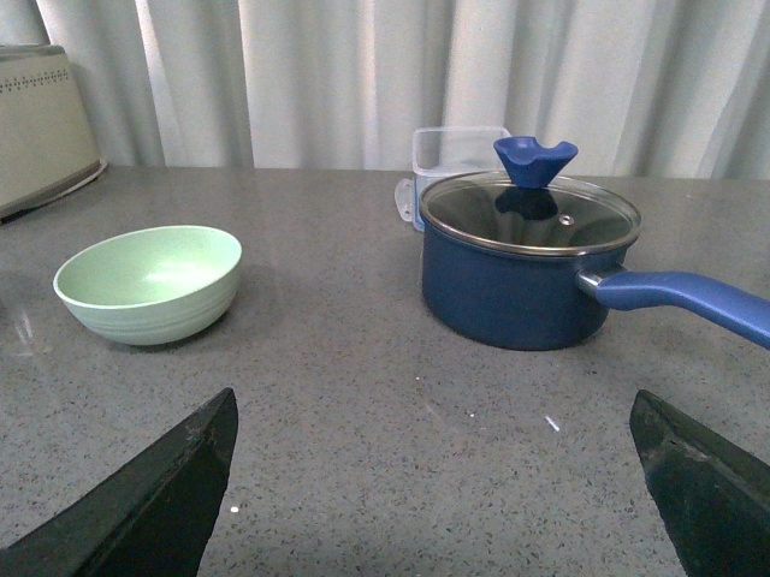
Q1. Project the fingertip-to-dark navy pot at (527, 267) vector onto the approach axis: how long is it in centimeters?
A1. Close to 22 centimeters.

Q2. Project the fingertip-to-long handle at (686, 301) vector onto the approach axis: how long is it in centimeters?
A2. Close to 15 centimeters.

Q3. Project the fingertip-to-green bowl at (149, 284) vector onto the approach axis: how long is it in centimeters?
A3. Close to 30 centimeters.

Q4. Must the end effector translate rightward to align with the dark navy pot at (527, 267)? Reply YES or NO.
A4. YES.

Q5. How far do I shift left or right to line up with the long handle at (686, 301) in centimeters?
A5. Just about 16 centimeters right.

